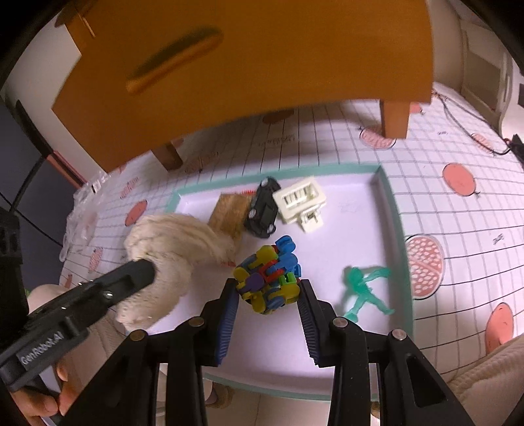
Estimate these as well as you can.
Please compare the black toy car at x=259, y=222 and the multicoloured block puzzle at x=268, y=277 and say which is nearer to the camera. That would be the multicoloured block puzzle.
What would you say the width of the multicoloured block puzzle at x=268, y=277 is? My estimate is 1.5 inches.
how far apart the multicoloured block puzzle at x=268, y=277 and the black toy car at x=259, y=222 Somewhere around 4.1 inches.
